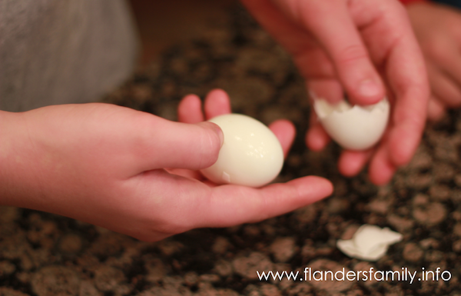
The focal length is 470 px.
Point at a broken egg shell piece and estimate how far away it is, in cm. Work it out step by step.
Location: (353, 122)
Opposite edges: (318, 117), (385, 127)
Span in the image = sqrt((385 - 318)**2 + (127 - 117)**2) = 68 px
True span ~ 4.1 cm
Depth = focal length * true span / span in the image = 470 * 4.1 / 68 = 28.3 cm
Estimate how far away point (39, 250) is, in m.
0.28
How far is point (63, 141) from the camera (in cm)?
21.7
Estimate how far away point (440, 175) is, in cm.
30.5
